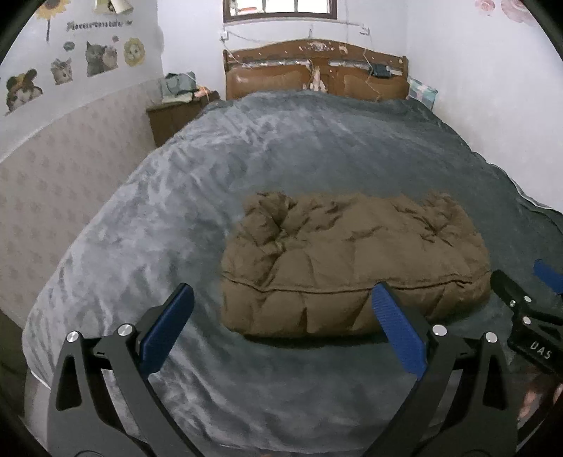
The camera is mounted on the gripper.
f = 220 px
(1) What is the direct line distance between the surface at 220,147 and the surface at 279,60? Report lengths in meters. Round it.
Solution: Roughly 1.4 m.
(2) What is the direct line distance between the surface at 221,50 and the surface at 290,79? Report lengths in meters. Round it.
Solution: Roughly 0.8 m.
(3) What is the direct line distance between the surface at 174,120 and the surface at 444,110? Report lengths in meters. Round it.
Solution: Roughly 2.3 m.
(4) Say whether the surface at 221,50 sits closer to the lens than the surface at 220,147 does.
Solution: Nope
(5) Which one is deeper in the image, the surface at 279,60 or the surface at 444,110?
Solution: Looks like the surface at 279,60.
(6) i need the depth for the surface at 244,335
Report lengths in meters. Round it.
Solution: Estimated at 0.3 m.
